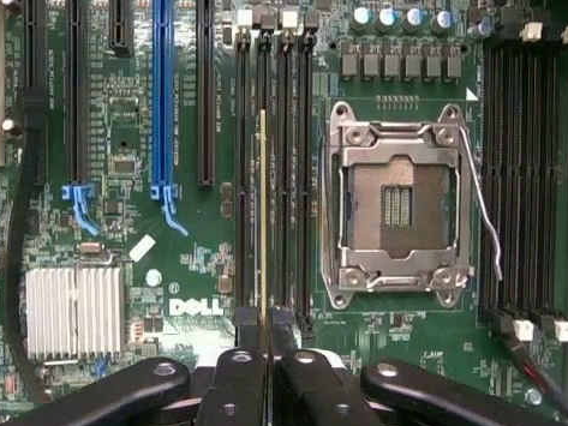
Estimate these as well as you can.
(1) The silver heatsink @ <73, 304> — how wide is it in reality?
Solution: roughly 4.6 centimeters
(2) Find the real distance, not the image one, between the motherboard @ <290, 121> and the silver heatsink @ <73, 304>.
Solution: roughly 13.7 centimeters
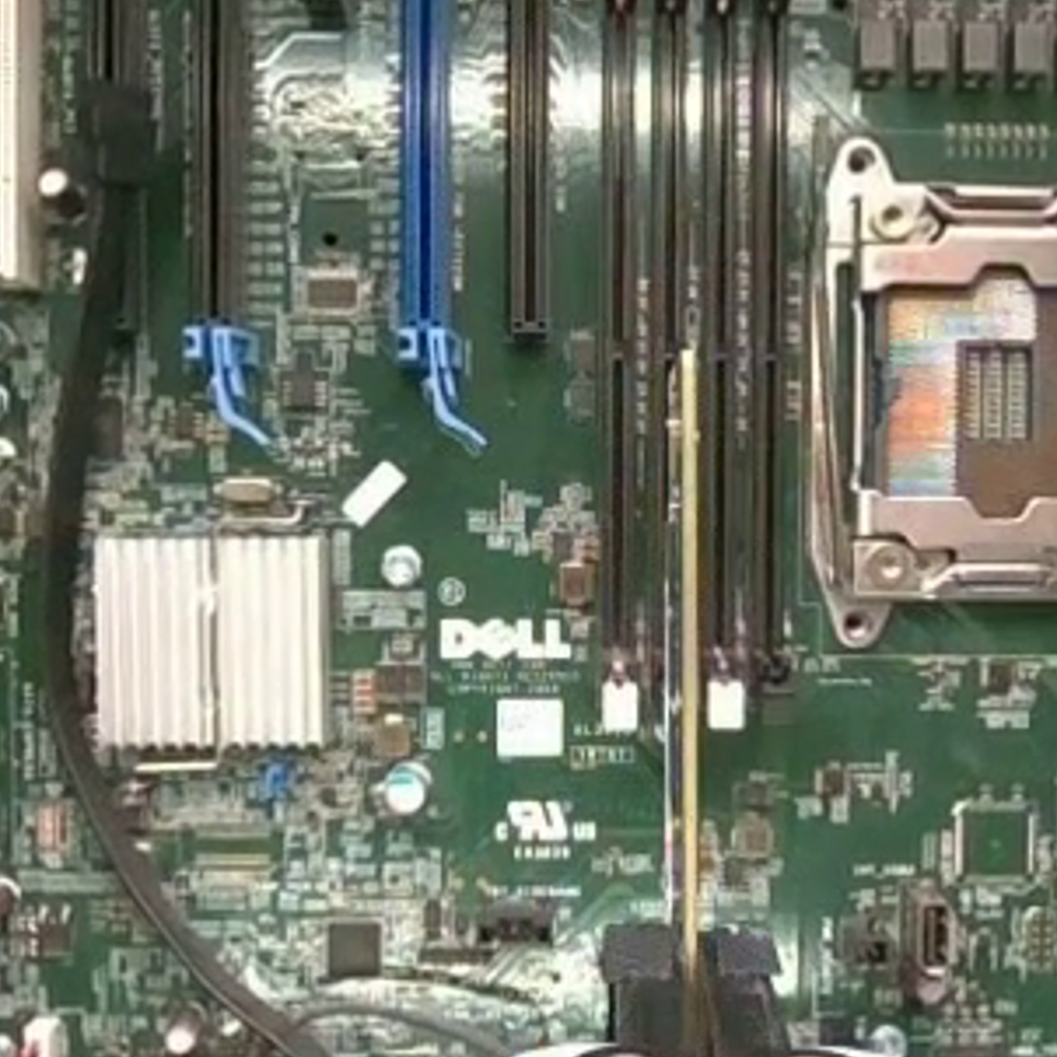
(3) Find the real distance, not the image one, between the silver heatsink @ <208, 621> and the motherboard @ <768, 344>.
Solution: roughly 12.5 centimeters
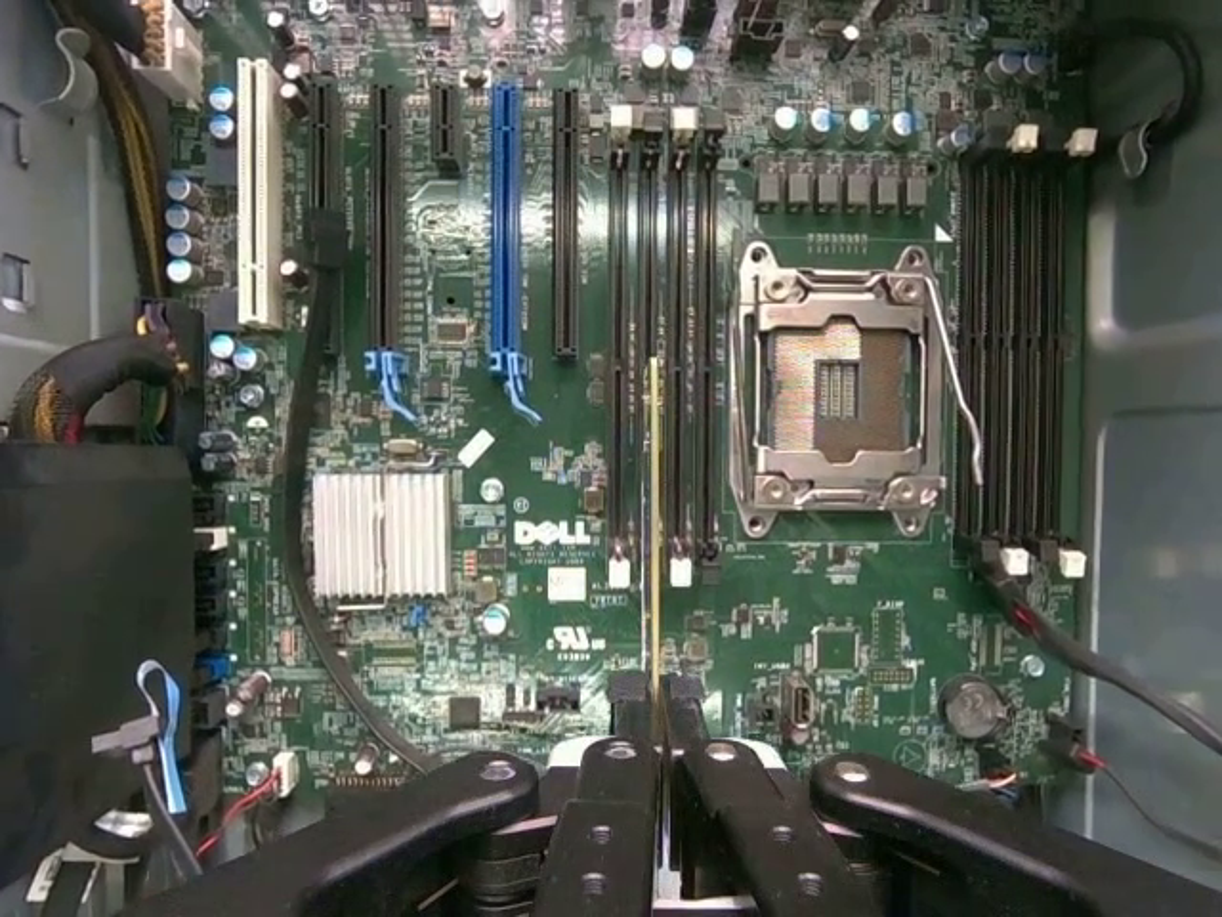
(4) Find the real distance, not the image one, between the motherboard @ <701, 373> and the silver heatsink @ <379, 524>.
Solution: roughly 12.2 centimeters
